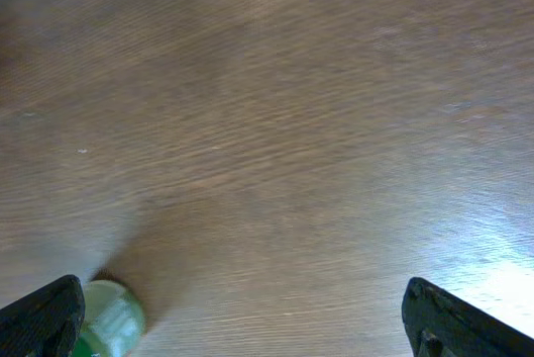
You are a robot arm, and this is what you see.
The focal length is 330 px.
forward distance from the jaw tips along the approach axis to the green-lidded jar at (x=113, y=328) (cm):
9.4
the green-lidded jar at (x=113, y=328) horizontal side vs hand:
left
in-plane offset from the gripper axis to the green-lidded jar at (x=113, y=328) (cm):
left 9.2; down 12.7
